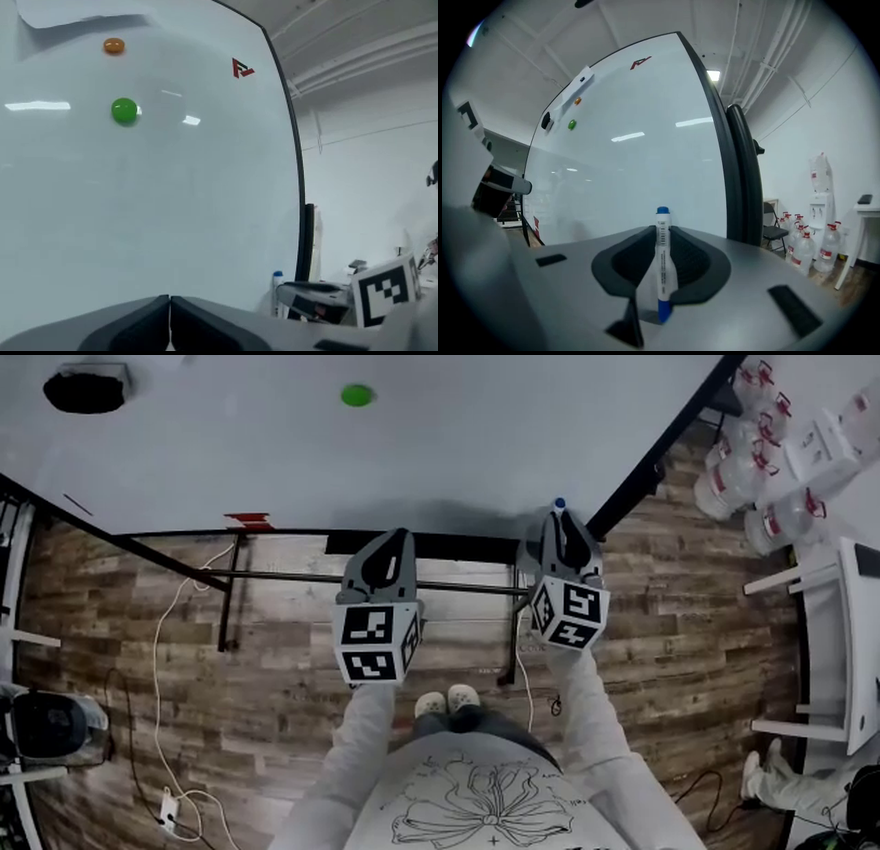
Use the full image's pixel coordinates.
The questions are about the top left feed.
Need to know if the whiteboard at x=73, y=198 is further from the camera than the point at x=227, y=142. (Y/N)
N

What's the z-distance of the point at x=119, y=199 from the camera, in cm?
About 14.7 cm.

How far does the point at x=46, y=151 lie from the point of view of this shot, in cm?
It's roughly 11.2 cm from the lens.

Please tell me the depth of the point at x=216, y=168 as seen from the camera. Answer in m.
Maybe 0.229 m.

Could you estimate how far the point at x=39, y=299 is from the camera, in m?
It's roughly 0.067 m from the lens.

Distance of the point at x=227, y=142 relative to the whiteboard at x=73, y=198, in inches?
Roughly 8.4 in in a straight line.

